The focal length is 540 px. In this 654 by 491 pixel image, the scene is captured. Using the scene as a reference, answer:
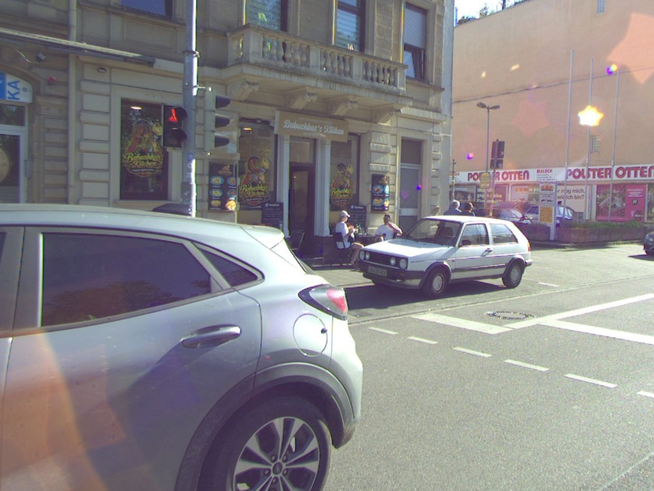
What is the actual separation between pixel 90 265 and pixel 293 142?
13.3m

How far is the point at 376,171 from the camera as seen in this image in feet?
45.5

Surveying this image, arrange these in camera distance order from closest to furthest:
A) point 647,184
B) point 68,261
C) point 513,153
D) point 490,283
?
point 68,261 < point 490,283 < point 647,184 < point 513,153

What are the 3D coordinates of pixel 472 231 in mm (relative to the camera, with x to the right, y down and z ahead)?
(3007, -283, 10908)

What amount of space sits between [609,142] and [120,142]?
121ft

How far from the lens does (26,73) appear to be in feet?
30.5

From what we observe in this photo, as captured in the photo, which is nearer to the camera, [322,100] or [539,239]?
[322,100]

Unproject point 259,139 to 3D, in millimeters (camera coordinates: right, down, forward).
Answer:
(-1909, -2930, 15405)

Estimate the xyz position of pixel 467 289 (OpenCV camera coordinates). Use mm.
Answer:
(2746, 819, 10369)

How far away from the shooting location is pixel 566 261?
15617 millimetres

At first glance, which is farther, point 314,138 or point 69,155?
point 314,138

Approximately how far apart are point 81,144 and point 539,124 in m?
40.2

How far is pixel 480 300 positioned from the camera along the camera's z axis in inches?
381

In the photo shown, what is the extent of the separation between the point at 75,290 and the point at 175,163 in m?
7.90

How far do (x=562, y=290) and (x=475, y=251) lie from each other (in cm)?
217

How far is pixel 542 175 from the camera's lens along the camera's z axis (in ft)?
140

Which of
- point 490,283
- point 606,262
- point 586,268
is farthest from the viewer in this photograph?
point 606,262

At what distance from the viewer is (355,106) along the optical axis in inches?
528

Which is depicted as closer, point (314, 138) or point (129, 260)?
point (129, 260)

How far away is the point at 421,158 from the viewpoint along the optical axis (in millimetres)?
15460

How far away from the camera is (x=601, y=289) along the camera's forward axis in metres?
10.8

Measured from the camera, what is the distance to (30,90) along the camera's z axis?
31.1 ft

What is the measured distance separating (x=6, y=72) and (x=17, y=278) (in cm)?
863
